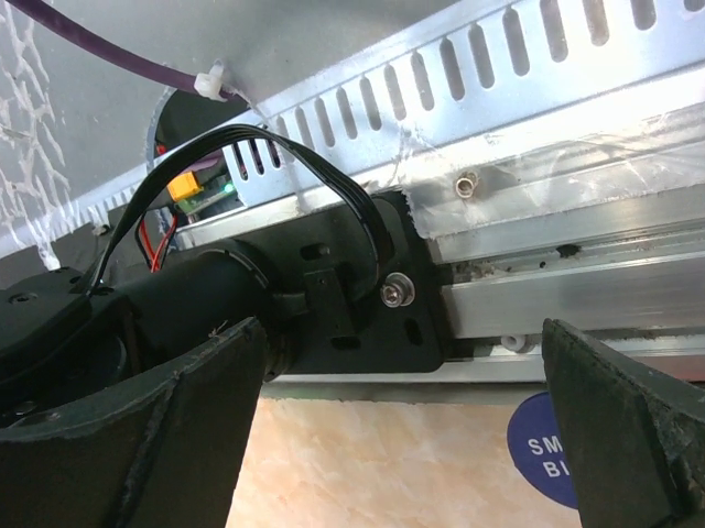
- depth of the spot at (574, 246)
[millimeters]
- Looks like 145 millimeters.
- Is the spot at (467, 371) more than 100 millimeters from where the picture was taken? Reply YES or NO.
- YES
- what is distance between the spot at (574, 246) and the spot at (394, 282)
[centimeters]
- approx 6.6 centimeters
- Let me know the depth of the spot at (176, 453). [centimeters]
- That's 9.5 centimeters.
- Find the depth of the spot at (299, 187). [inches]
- Approximately 7.8 inches.
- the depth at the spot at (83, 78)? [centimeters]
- The depth is 26.2 centimeters.
